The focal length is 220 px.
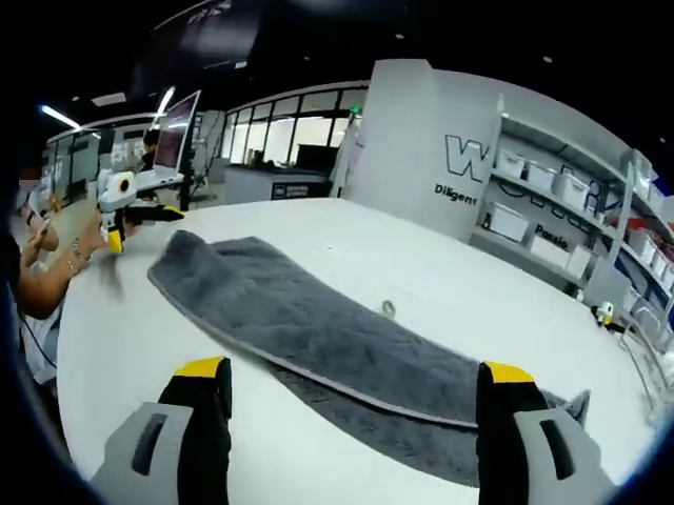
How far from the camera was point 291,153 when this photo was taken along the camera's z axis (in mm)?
4144

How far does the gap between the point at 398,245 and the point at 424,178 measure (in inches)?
84.24

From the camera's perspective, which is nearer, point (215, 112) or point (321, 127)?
point (321, 127)

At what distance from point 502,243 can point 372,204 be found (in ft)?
5.453

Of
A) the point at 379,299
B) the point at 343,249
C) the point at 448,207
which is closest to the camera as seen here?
the point at 379,299

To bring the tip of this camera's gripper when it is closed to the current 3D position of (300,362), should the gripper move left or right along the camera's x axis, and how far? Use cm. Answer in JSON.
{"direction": "left", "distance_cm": 6.2}

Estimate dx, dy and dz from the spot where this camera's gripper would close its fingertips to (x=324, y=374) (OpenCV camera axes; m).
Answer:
(-0.036, 0.057, 0.076)

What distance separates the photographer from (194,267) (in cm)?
31.2

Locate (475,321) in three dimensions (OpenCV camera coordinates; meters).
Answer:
(0.229, 0.107, 0.351)

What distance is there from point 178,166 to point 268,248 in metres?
0.360

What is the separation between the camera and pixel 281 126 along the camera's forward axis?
413.5 cm

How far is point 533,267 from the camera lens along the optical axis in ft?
6.108

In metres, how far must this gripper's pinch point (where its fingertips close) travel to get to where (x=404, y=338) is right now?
0.168

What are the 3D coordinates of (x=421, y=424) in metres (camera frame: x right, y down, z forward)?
(0.068, 0.153, 0.162)

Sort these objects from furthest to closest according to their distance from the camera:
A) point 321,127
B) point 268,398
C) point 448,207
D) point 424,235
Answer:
point 321,127
point 448,207
point 424,235
point 268,398

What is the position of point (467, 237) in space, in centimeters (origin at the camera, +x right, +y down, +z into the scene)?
(134.7, -29.3, 230.7)

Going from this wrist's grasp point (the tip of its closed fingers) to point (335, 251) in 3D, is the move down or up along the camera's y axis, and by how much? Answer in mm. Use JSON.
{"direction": "up", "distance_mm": 80}

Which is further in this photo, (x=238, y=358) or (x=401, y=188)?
(x=401, y=188)

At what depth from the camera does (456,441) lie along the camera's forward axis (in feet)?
0.467

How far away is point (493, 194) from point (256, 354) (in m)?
2.603

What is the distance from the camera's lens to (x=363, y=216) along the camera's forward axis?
2.992ft

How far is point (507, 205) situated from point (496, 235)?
59.6 cm

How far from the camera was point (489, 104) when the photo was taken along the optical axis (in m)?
1.696

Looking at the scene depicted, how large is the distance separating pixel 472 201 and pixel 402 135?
3.743ft

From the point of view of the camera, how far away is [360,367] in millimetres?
220

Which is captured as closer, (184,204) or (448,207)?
(184,204)

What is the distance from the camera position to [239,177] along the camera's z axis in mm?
2395
